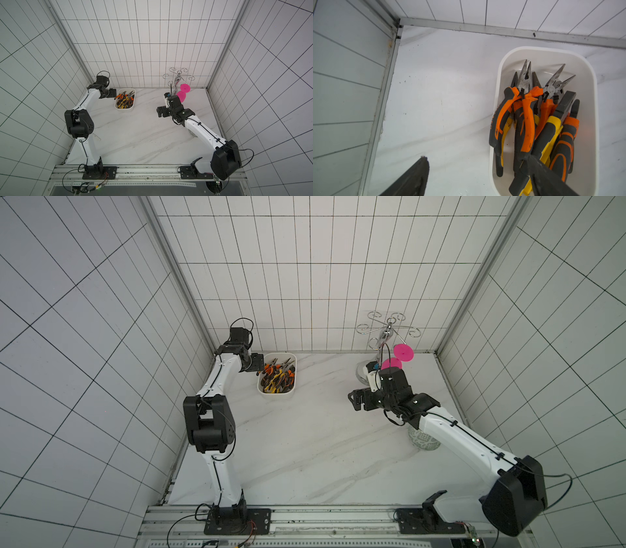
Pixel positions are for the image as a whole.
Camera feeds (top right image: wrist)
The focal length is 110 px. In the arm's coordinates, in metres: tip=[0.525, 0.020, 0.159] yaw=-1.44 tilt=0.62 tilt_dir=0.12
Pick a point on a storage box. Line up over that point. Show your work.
Storage box: pixel (550, 49)
Where the gripper would land: (474, 134)
Gap right in the image ≈ 0.134 m
Gap up in the image ≈ 0.144 m
Image right, in the arm's axes = (cos(yaw), sin(yaw)) = (cos(-1.44), sin(-1.44)) = (0.130, -0.991)
Image up, in the arm's axes = (-sin(yaw), cos(yaw)) = (0.991, 0.130)
Move = gap right × image right + gap up × image up = 0.134 × (0.130, -0.991) + 0.144 × (0.991, 0.130) = (0.160, -0.114) m
New position = tip + move = (0.525, 0.020) + (0.160, -0.114) = (0.685, -0.094) m
Length of the move = √(0.160² + (-0.114)²) = 0.196 m
Lined up already (within 0.02 m)? 0.196 ≥ 0.02, so no
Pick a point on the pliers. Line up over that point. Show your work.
Pliers: pixel (526, 118)
Where the gripper would land: (474, 134)
Gap right in the image ≈ 0.082 m
Gap up in the image ≈ 0.032 m
Image right, in the arm's axes = (cos(yaw), sin(yaw)) = (cos(-1.44), sin(-1.44)) = (0.130, -0.991)
Image up, in the arm's axes = (-sin(yaw), cos(yaw)) = (0.991, 0.130)
Move = gap right × image right + gap up × image up = 0.082 × (0.130, -0.991) + 0.032 × (0.991, 0.130) = (0.042, -0.077) m
New position = tip + move = (0.525, 0.020) + (0.042, -0.077) = (0.567, -0.057) m
Length of the move = √(0.042² + (-0.077)²) = 0.088 m
Lined up already (within 0.02 m)? 0.088 ≥ 0.02, so no
